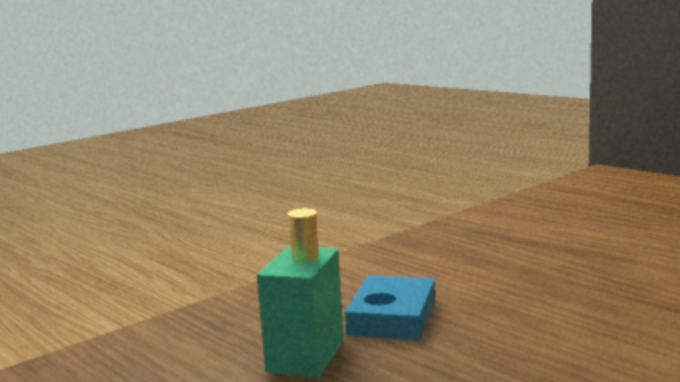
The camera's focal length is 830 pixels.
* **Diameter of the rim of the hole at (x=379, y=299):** 2.7 cm
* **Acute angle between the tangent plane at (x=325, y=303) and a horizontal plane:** 90 deg
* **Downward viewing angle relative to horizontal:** 15 deg
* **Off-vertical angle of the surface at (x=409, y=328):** 0 deg
